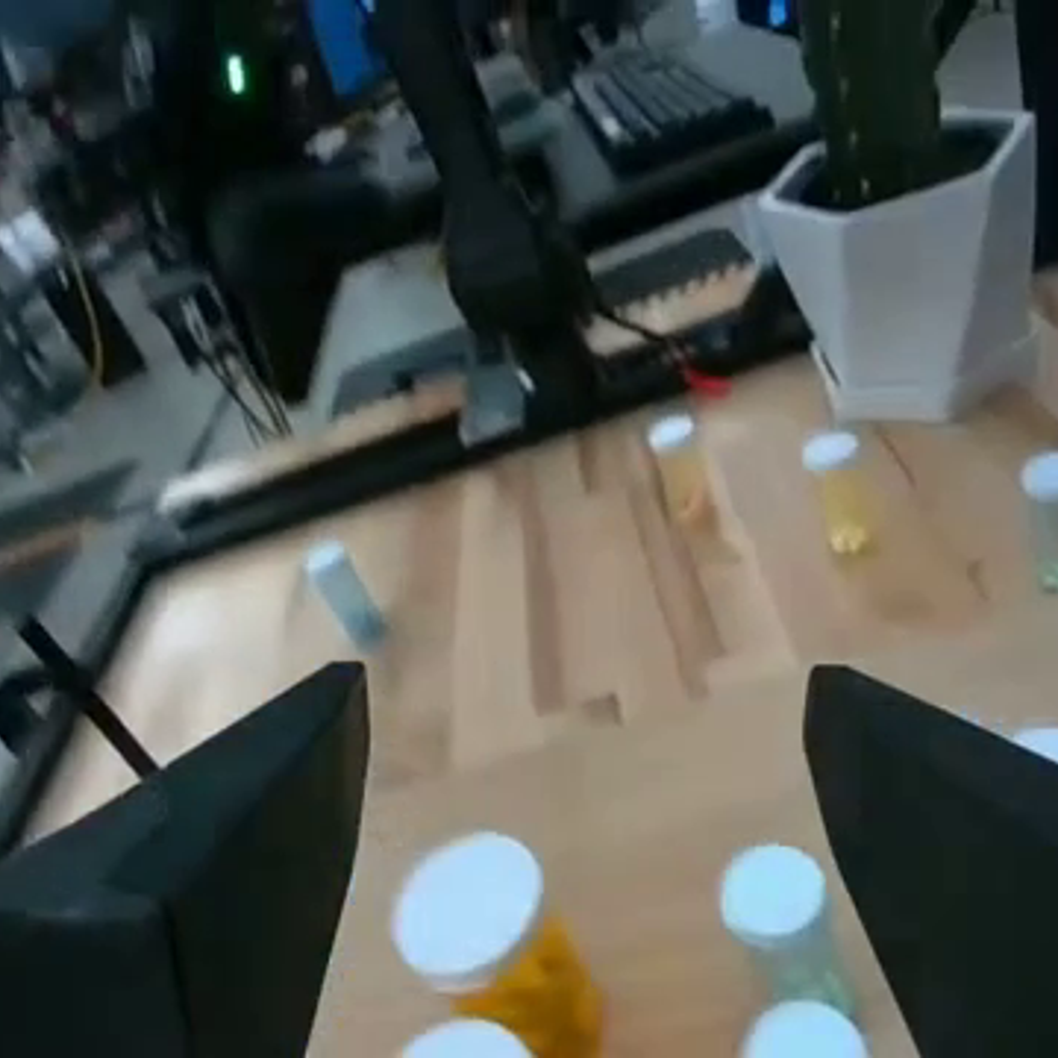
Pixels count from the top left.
**Question:** What is the distance between the camera and the white cap at (468,909)? Round it. Tell me briefly.
**Answer:** Estimated at 26 cm.

**Question:** check: width of the white cap at (468,909) < 3 cm?
**Answer:** No

